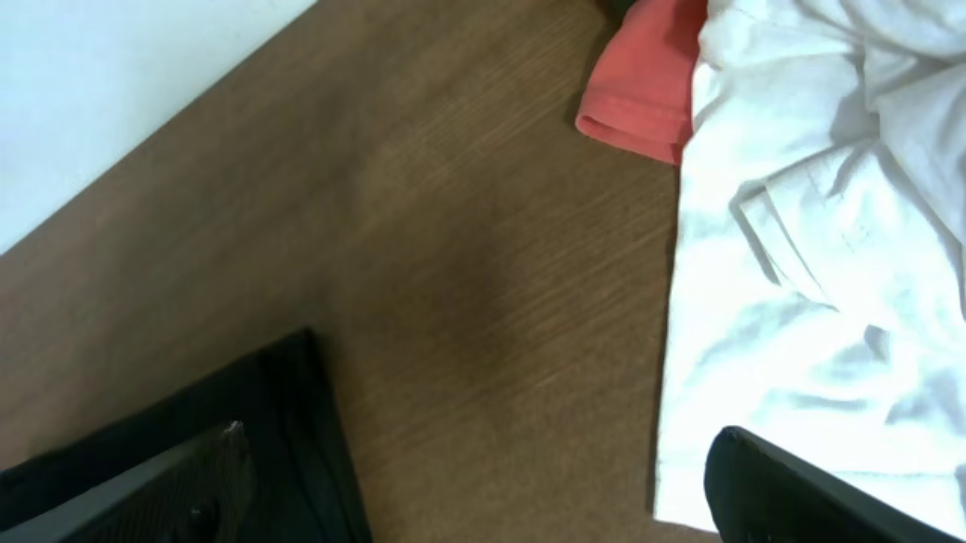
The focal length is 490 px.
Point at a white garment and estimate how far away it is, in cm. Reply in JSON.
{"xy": [817, 325], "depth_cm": 17.2}
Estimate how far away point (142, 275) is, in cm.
29.6
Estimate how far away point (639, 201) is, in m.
0.206
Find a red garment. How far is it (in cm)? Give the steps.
Position in the image: (636, 106)
Edges: (602, 55), (690, 82)
Apparent size = √((690 - 602)² + (82 - 55)²) = 92 px
Actual size ≈ 3.8 cm
Depth = focal length × actual size / apparent size = 490 × 3.8 / 92 = 20.2 cm
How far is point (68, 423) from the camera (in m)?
0.293
